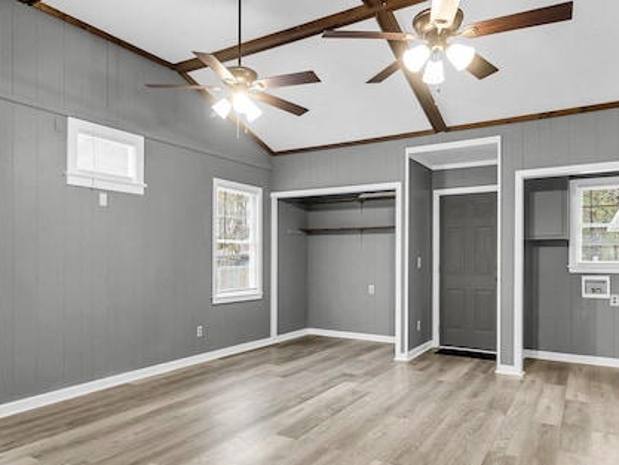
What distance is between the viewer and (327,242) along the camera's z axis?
7.62m

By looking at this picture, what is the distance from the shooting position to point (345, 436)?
3.33 metres

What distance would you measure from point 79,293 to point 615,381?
5.51 metres

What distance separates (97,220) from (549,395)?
15.3ft

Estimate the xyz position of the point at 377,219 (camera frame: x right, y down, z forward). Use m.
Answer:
(1.06, -0.20, 7.21)

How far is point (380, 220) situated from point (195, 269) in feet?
9.94

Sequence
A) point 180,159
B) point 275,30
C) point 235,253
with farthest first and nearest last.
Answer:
point 235,253, point 180,159, point 275,30

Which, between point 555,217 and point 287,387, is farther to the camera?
point 555,217

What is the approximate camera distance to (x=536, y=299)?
5.89 m

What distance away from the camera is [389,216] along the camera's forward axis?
7.11 metres

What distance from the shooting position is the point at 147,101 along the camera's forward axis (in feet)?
16.6

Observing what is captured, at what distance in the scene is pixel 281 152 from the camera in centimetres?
694

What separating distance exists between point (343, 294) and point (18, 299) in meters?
4.66

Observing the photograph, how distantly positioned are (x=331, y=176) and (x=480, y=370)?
10.4 feet

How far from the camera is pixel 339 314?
7408mm

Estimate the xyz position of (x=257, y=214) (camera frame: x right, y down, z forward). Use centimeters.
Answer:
(-76, -25, 677)

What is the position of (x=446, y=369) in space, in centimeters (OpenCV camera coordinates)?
(160, 161, 536)

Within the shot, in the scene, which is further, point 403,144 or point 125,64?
point 403,144

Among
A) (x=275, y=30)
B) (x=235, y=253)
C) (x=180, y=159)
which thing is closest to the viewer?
(x=275, y=30)

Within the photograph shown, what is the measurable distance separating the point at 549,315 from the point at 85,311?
5393mm

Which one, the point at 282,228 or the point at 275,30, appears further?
the point at 282,228

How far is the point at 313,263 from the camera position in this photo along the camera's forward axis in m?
7.72

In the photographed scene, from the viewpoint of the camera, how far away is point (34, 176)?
4.02m
